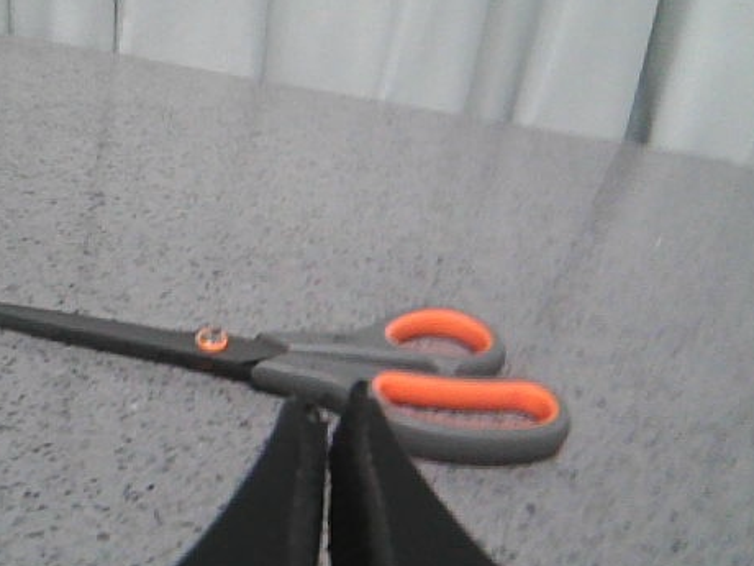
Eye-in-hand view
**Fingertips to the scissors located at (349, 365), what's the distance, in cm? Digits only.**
14.9

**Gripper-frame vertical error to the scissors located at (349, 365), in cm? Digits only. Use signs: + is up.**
-6.4

